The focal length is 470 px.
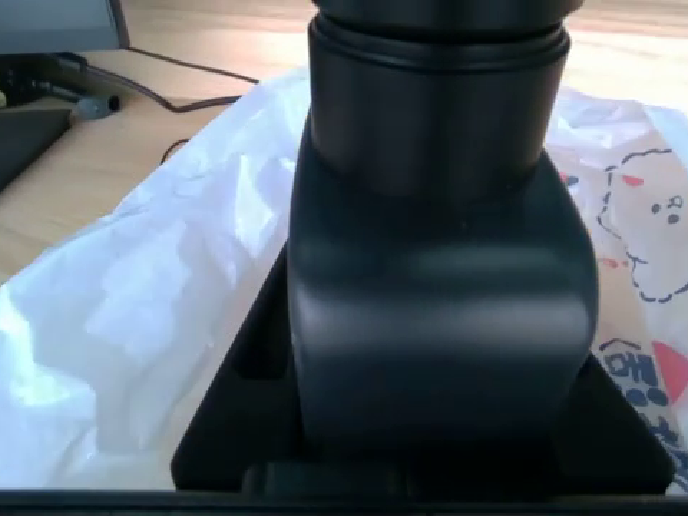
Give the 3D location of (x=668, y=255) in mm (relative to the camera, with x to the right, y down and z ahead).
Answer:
(133, -1, 188)

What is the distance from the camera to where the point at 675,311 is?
7.27 inches

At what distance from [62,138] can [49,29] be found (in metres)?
0.155

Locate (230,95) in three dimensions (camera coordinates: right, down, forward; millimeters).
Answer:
(-119, -171, 499)

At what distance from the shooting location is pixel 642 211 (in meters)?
0.196

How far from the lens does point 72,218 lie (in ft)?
1.243

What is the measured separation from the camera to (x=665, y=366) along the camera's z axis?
0.610ft

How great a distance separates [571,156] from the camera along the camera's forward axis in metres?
0.207

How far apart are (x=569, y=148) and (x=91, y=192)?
1.221ft

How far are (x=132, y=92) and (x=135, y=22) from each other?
0.080 meters

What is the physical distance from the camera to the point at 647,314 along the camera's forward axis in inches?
7.77

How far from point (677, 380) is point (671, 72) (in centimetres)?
27.8

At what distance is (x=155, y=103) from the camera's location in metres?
0.527

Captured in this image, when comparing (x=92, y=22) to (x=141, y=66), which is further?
(x=141, y=66)

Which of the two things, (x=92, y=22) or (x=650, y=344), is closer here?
(x=650, y=344)

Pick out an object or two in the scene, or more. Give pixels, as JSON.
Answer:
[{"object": "black bottle", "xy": [435, 258]}, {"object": "shopping bag", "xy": [119, 316]}]

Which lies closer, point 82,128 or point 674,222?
point 674,222

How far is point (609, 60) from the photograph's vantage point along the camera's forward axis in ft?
1.168
